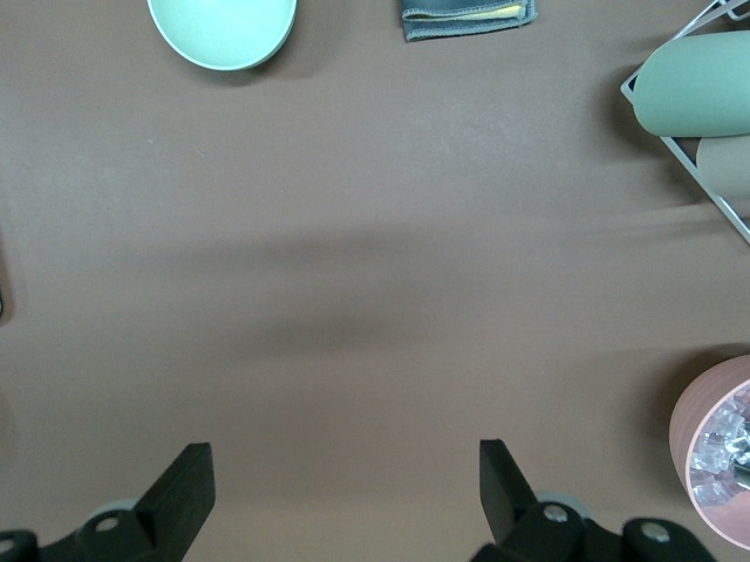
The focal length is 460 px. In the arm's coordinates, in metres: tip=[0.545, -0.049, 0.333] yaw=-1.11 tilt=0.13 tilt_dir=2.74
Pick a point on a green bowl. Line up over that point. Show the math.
Green bowl: at (223, 31)
Where the gripper would land: (396, 275)
Error right in the picture ≈ -0.168 m
Error up in the picture ≈ 0.246 m
Picture right, in the arm's axes = (cos(yaw), sin(yaw)) = (cos(-1.11), sin(-1.11)) = (0.445, -0.896)
Picture up, in the arm's axes = (-sin(yaw), cos(yaw)) = (0.896, 0.445)
Move = error right × picture right + error up × picture up = -0.168 × (0.445, -0.896) + 0.246 × (0.896, 0.445) = (0.146, 0.260) m
Target = tip + move = (0.545, -0.049) + (0.146, 0.260) = (0.691, 0.211) m
Distance to move = √(0.146² + 0.260²) = 0.298 m
Lined up before moving (within 0.02 m)? 0.298 ≥ 0.02, so no
